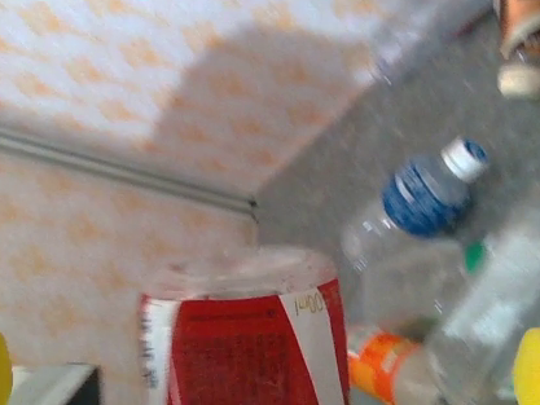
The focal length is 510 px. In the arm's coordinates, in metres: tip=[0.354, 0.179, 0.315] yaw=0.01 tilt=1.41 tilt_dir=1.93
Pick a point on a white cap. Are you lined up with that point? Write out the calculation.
White cap: pixel (466, 159)
Going straight down, the gripper lands: right of the picture
Offset right in the picture ≈ -0.118 m
Offset up in the picture ≈ 0.243 m
Picture right, in the arm's axes = (cos(yaw), sin(yaw)) = (cos(0.01), sin(0.01)) = (1.000, 0.010)
Picture up, in the arm's axes = (-sin(yaw), cos(yaw)) = (-0.010, 1.000)
Move = offset right · picture right + offset up · picture up = -0.118 · (1.000, 0.010) + 0.243 · (-0.010, 1.000) = (-0.120, 0.242) m
New position = tip + move = (0.354, 0.179) + (-0.120, 0.242) = (0.234, 0.421) m
Length of the move = √((-0.120)² + 0.242²) = 0.270 m
Lined up (within 0.02 m)? 0.270 ≥ 0.02, so no
